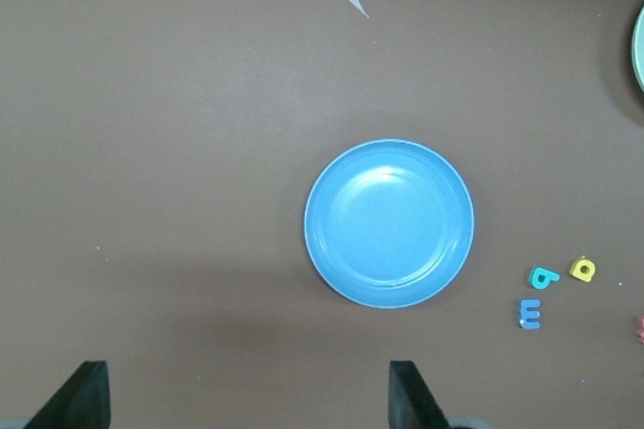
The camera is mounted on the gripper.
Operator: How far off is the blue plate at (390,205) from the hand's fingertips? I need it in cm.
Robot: 42.6
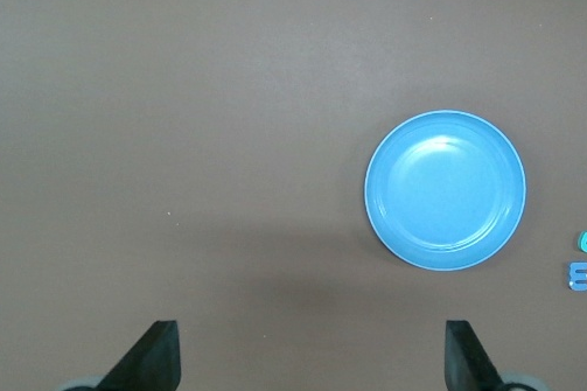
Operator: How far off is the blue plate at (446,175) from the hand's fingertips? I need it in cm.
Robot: 42.6
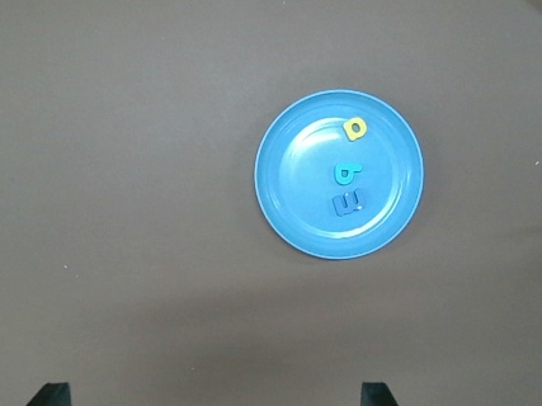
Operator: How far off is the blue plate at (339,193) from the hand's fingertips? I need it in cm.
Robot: 44.6
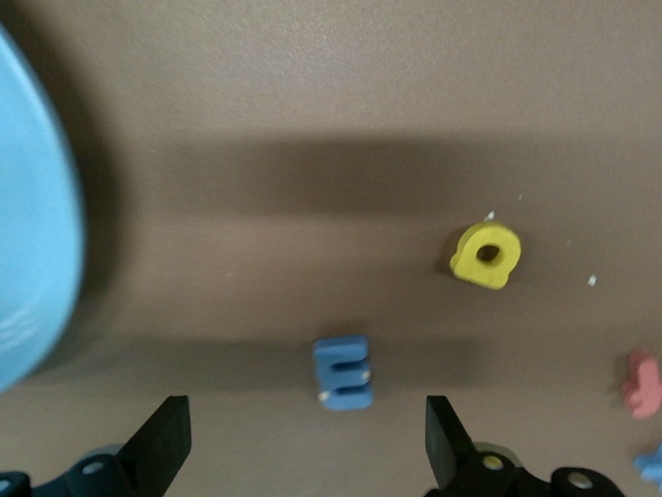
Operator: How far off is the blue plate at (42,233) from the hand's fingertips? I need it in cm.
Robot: 12.0
